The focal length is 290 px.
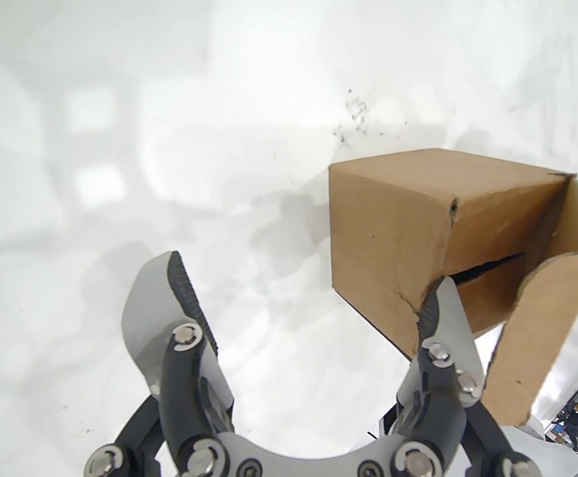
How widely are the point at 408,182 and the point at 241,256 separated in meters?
0.089

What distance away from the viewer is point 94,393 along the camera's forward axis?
5.72 inches

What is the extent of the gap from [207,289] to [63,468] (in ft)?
0.470

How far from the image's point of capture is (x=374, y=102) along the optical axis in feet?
0.501

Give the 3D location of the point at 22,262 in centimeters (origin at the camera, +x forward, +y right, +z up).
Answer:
(11.2, -10.4, -0.9)

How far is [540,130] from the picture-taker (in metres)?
0.227

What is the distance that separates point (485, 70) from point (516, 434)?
42.0 cm

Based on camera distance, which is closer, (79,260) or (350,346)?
(79,260)

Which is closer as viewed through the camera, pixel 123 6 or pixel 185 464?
pixel 185 464

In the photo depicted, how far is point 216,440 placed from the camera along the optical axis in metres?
0.060

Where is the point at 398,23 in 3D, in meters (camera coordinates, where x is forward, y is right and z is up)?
(0.142, 0.053, 0.104)

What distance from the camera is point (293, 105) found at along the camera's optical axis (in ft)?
0.445

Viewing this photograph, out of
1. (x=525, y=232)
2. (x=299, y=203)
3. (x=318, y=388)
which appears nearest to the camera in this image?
(x=525, y=232)

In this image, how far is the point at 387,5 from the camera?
0.137m

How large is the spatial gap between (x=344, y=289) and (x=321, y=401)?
12.6 cm

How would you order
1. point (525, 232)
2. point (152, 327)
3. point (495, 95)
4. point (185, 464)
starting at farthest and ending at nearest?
point (495, 95)
point (525, 232)
point (152, 327)
point (185, 464)

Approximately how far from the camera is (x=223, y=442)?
5.9 cm

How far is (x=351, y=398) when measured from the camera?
25.4 cm

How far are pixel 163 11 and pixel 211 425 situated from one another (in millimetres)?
129

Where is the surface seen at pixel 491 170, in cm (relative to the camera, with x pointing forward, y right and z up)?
(12.6, 9.2, 3.2)

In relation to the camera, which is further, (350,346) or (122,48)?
(350,346)

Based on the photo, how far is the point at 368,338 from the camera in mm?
229

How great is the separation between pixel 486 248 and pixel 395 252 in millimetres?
36
